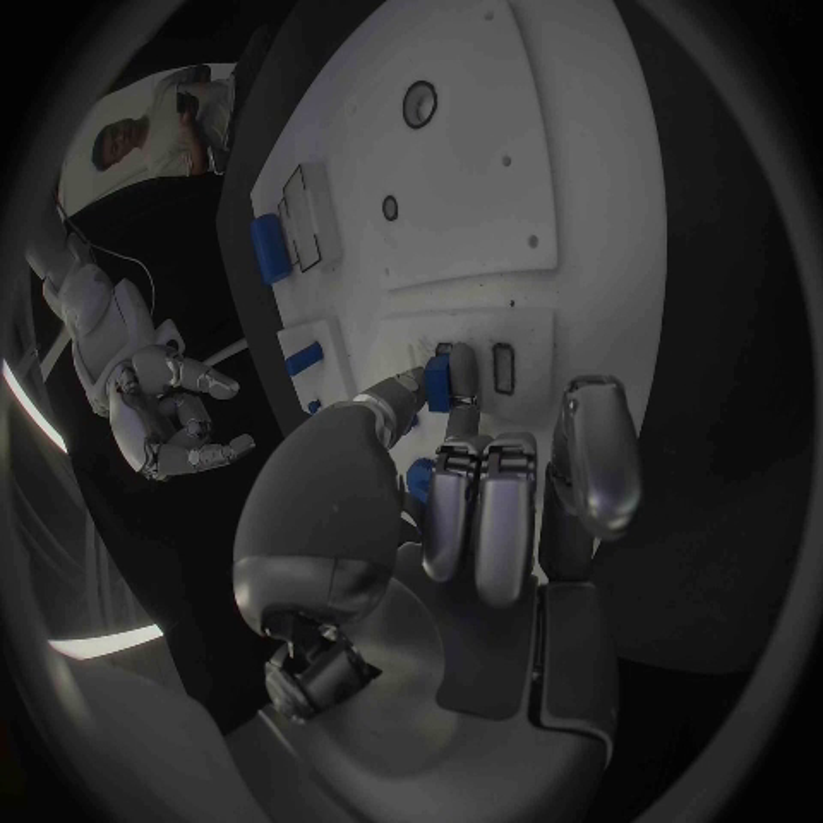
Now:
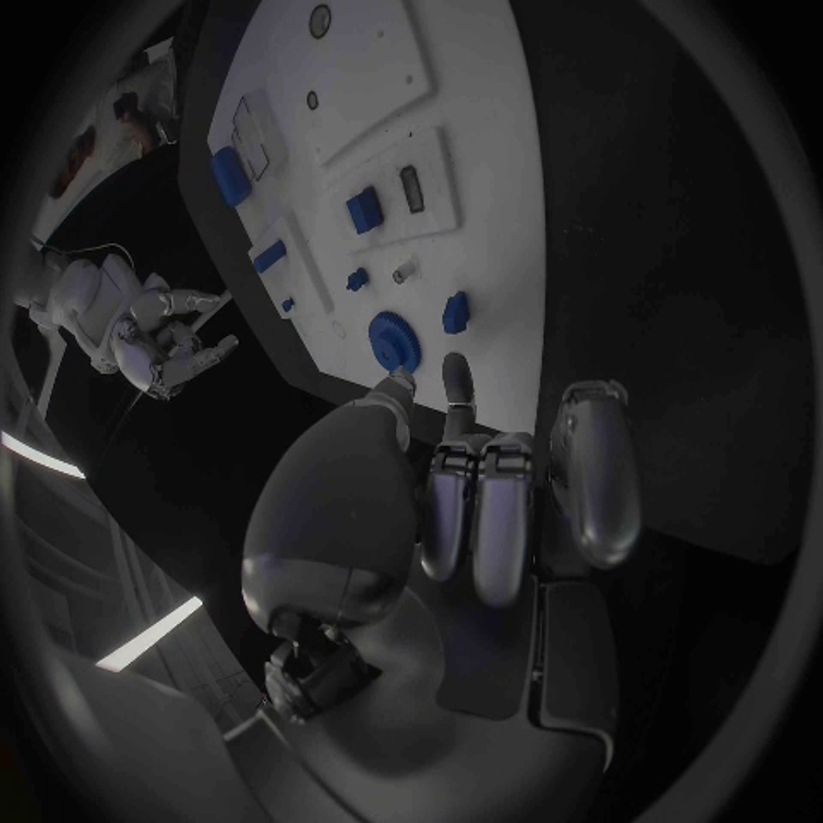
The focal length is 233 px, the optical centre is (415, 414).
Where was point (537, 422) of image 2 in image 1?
hidden
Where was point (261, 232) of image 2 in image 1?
[297, 322]
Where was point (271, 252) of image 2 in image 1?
[307, 354]
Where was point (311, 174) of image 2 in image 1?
[369, 290]
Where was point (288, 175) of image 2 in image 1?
[340, 279]
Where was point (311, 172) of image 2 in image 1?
[370, 288]
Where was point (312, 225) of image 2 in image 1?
[360, 345]
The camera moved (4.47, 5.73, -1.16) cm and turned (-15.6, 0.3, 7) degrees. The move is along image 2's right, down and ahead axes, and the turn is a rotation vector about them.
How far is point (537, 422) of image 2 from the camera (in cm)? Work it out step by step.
Same point in image 1: hidden, so can't triangulate
Depth by eye ≈ 20.3 cm
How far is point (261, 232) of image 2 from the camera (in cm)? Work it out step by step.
Same point in image 1: (297, 322)
Lens distortion: too large to triangulate
Depth by eye ≈ 24.2 cm
